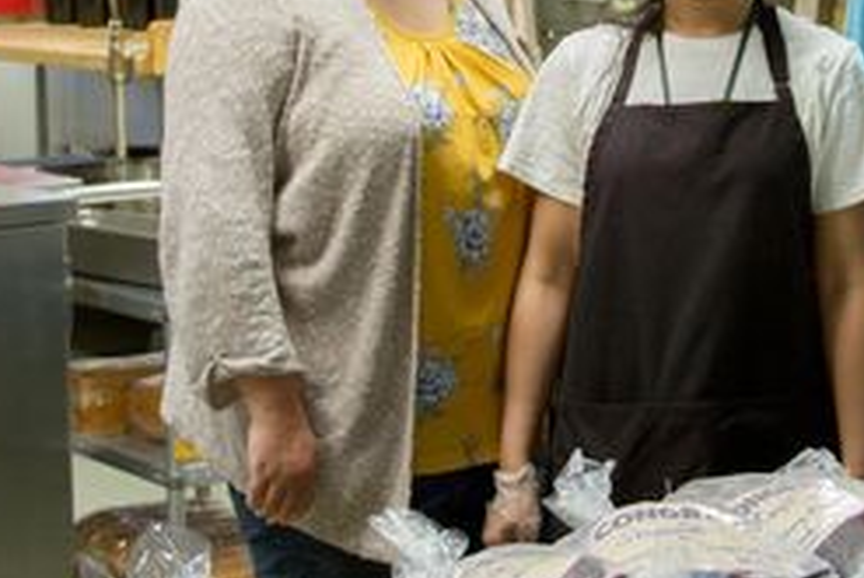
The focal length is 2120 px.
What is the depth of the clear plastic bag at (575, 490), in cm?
172.3
